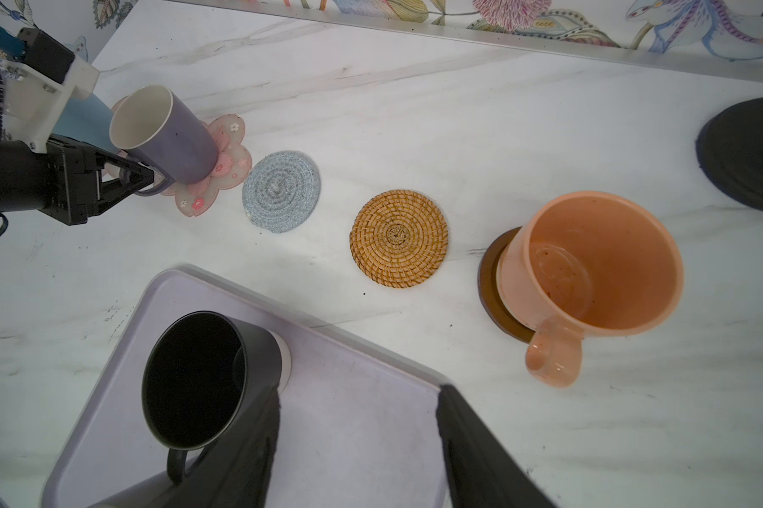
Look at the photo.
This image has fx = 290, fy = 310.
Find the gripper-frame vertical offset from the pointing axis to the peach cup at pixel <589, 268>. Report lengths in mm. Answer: 43 millimeters down
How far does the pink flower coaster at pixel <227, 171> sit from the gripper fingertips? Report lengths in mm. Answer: 383 millimeters
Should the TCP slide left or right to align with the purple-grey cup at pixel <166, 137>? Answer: Left
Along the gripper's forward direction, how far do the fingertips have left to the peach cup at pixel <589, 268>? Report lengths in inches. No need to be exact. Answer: 6 inches
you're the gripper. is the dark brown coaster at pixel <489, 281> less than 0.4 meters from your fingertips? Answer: Yes
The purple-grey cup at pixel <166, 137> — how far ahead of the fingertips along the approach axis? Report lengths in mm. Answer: 276 millimeters
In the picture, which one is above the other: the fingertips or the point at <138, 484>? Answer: The fingertips
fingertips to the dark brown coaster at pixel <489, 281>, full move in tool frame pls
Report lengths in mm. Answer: 128 millimeters to the right / 69 millimeters down / 175 millimeters forward
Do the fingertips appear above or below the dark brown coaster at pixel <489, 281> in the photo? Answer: Below
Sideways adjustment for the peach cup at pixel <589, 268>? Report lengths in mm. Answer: 204 millimeters to the right
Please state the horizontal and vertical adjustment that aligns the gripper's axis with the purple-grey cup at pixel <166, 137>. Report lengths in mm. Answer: 219 millimeters to the left / 44 millimeters up
